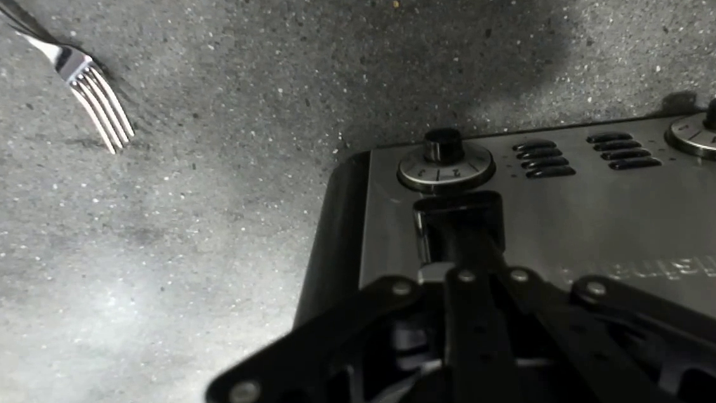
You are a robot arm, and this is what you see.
Which has more distance from the camera: the lever at x=459, y=211 or the point at x=443, y=100?
Answer:
point at x=443, y=100
Of the two, the point at x=151, y=49 and the point at x=653, y=238, which one is farther back?
Answer:
point at x=151, y=49
I want to know how far the point at x=375, y=307 is from the camera. I need it in mm. No need to be exact.
Answer:
111
Distance from camera: which is greater, the point at x=261, y=181 or the point at x=673, y=383?
Answer:
point at x=261, y=181
Would the point at x=243, y=321 be more than 200 millimeters from the camera in this shot? Write 1 for yes and 0 for no.
Answer:
1
The point at x=653, y=238 from the lever at x=459, y=211, distance (mm)? No need to be exact.
Answer:
82
